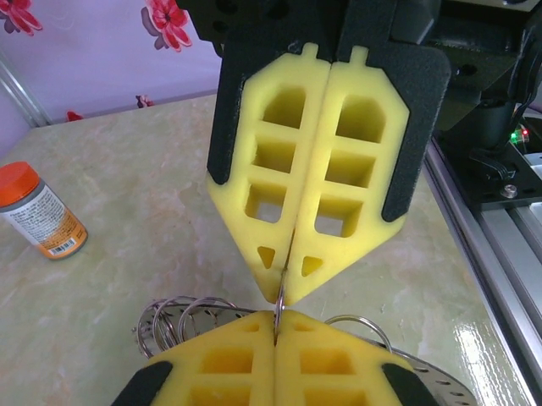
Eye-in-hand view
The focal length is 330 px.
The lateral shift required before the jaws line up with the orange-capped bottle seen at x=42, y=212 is 246 mm left.
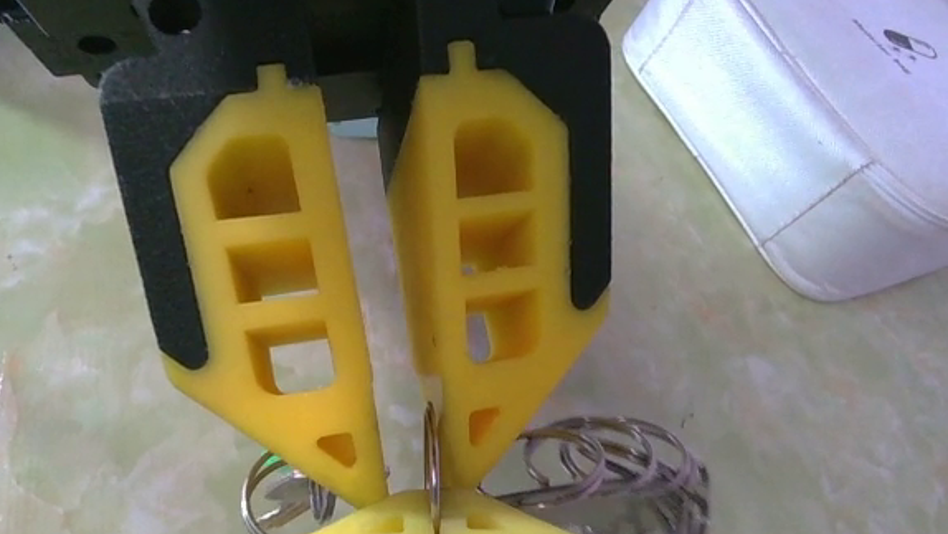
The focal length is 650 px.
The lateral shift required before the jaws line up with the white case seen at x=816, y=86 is 227 mm right.
